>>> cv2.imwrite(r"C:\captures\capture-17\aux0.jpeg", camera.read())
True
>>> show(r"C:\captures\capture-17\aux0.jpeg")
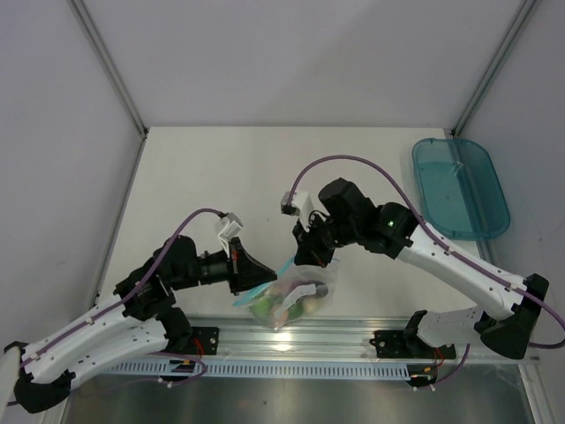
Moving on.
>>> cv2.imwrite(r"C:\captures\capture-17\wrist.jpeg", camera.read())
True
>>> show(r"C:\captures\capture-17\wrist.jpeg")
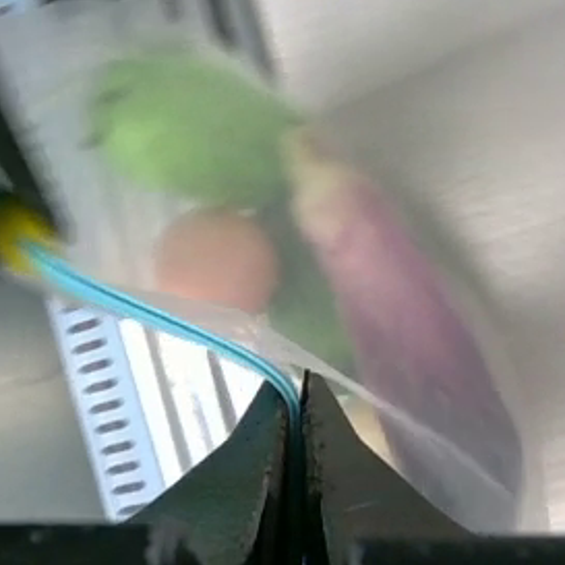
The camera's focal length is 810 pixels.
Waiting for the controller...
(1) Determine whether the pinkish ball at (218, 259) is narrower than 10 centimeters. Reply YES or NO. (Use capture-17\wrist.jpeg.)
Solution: YES
